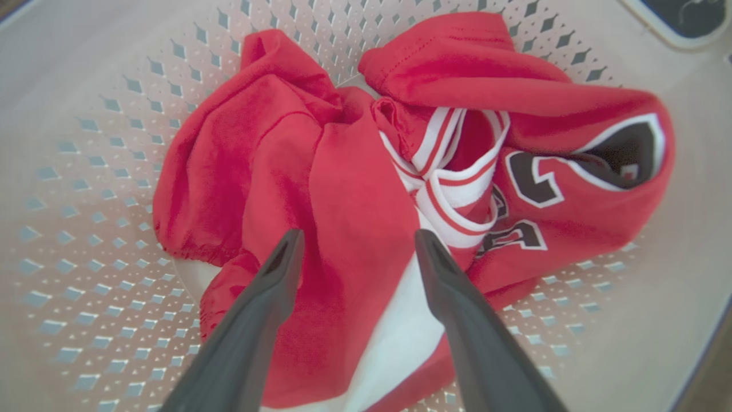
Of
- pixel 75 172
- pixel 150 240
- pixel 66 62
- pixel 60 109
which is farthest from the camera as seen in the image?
pixel 66 62

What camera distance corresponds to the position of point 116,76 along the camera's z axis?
0.127 m

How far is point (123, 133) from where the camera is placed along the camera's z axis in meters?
0.150

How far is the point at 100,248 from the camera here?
170 mm

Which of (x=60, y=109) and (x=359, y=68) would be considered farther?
(x=359, y=68)

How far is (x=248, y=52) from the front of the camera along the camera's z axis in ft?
0.538

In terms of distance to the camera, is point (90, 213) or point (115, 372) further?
point (90, 213)

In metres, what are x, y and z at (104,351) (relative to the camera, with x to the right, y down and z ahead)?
(-0.138, 0.080, 0.141)

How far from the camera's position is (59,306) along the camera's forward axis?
0.136 meters

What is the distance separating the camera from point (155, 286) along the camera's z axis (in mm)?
191

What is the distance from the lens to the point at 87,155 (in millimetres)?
143

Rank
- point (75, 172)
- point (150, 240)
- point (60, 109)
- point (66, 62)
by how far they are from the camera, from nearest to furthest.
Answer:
point (60, 109) < point (75, 172) < point (150, 240) < point (66, 62)

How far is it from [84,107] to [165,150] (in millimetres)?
53

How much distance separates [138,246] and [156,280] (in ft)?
0.088

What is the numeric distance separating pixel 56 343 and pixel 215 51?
0.167 metres

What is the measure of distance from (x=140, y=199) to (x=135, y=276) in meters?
0.052

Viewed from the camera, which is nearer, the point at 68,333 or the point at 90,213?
the point at 68,333

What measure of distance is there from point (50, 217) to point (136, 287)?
0.065 meters

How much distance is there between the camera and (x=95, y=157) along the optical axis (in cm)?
14.7

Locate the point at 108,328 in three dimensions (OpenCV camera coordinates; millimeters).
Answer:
(-144, 73, 151)

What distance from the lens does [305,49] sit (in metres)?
0.186

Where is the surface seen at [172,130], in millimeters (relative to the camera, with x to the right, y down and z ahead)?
(-119, -43, 172)

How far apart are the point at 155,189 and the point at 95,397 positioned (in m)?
0.122
